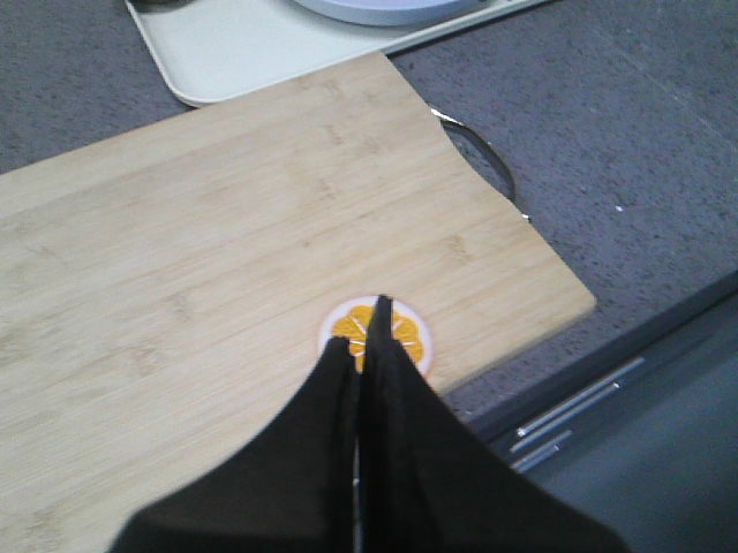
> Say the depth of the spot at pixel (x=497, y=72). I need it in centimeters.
43.4 cm
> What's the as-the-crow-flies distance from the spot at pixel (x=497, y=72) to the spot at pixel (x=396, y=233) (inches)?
7.2 in
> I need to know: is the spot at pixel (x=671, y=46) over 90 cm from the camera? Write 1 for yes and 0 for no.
0
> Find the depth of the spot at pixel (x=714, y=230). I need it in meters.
0.351 m
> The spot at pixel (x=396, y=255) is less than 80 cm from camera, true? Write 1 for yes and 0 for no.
1
